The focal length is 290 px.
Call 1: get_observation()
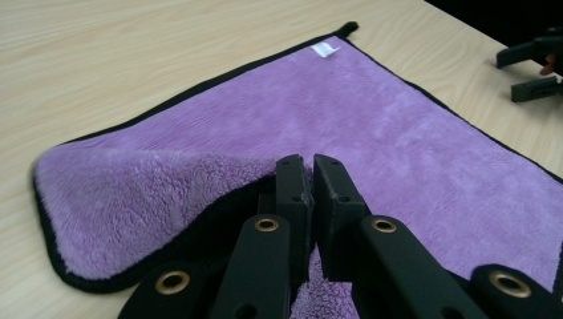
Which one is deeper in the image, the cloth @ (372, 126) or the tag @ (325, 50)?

The tag is deeper.

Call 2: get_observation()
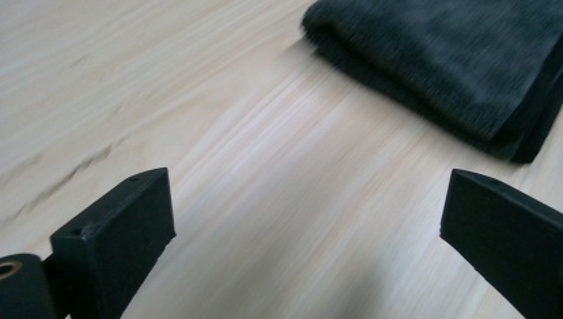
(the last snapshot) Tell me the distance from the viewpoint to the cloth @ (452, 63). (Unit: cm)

Depth: 16.9 centimetres.

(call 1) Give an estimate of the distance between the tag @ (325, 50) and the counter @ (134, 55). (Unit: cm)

approx 19.7 centimetres

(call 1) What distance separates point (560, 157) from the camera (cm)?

That's 30.3 centimetres.

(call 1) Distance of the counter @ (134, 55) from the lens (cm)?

I'd estimate 25.7 centimetres.

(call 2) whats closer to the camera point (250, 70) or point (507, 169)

Pretty sure it's point (507, 169).

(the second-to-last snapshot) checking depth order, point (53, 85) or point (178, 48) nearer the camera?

That's point (53, 85).

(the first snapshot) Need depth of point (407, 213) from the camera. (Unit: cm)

Point (407, 213) sits about 21.4 centimetres away.

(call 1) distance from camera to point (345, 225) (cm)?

Maybe 8.0 centimetres.

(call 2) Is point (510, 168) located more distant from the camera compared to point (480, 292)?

yes

